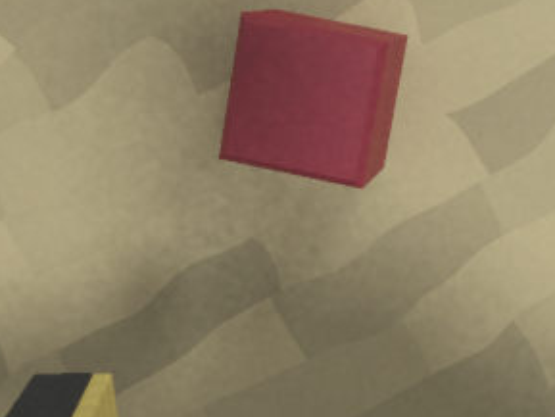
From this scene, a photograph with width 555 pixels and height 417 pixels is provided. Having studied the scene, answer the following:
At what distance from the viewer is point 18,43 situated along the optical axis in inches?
9.67

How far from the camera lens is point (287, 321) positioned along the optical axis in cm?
24.3

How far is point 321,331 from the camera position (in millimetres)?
241

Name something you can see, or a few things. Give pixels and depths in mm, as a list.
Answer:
- block [312,97]: 203 mm

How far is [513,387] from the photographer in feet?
0.763

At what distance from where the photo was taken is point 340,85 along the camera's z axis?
0.201m
